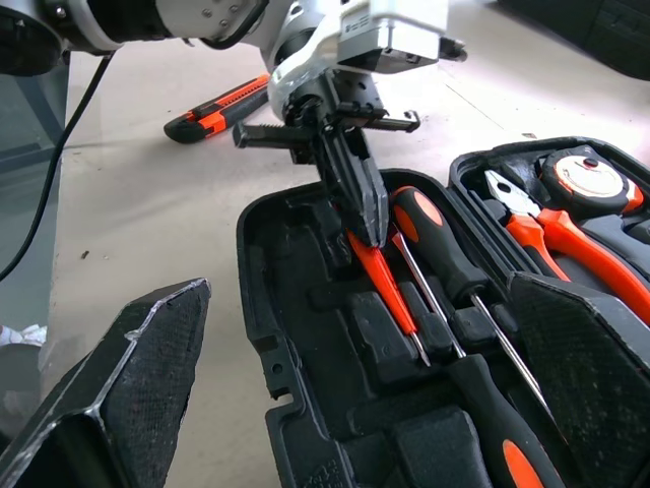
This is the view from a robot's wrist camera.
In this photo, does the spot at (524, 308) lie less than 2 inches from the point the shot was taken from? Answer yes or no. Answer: no
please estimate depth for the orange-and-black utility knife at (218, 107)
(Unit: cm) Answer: The depth is 36.3 centimeters.
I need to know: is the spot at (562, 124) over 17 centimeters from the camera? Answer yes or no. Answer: yes
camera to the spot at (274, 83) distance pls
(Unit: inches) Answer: The depth is 9.1 inches.
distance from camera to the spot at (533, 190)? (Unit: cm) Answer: Roughly 27.4 centimeters.
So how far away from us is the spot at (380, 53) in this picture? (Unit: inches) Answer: The camera is 6.9 inches from the spot at (380, 53).
